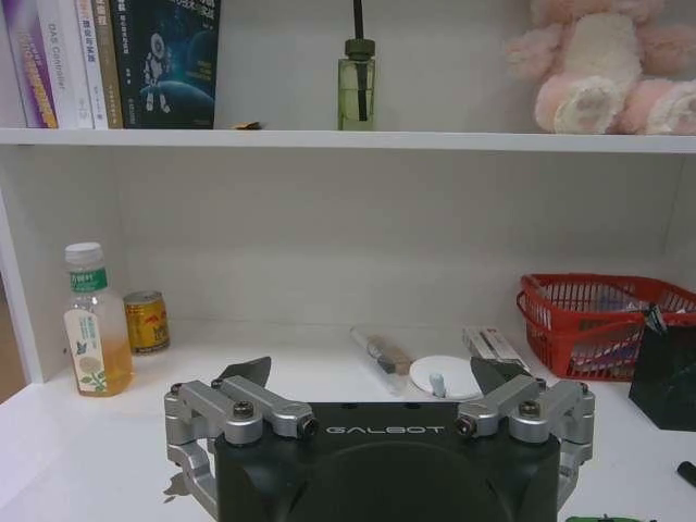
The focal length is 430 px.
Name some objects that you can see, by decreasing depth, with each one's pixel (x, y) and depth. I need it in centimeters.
small white box: [485, 343], 69.4 cm
gold drink can: [146, 311], 66.6 cm
red plastic basket: [583, 326], 59.0 cm
book: [166, 51], 57.6 cm
green object: [356, 71], 54.2 cm
plastic tea bottle: [95, 320], 54.0 cm
green object: [84, 282], 53.8 cm
book: [11, 108], 53.6 cm
book: [110, 97], 53.4 cm
pink teddy bear: [591, 58], 53.3 cm
black box: [663, 384], 52.5 cm
book: [22, 21], 52.2 cm
book: [60, 33], 52.0 cm
book: [85, 15], 51.0 cm
white round disc: [460, 383], 44.5 cm

